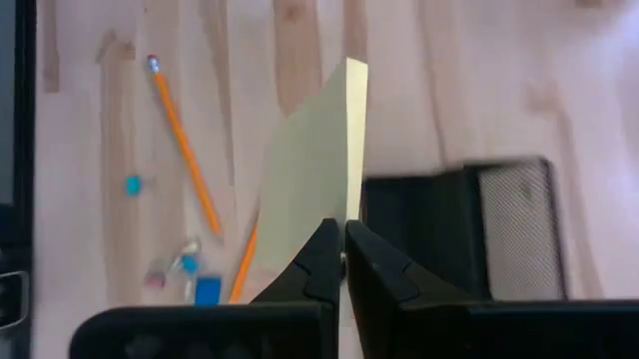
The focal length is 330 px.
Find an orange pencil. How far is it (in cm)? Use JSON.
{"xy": [158, 78], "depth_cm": 30.6}
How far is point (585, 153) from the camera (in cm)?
28.9
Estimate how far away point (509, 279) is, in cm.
28.1
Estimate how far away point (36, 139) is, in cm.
30.4
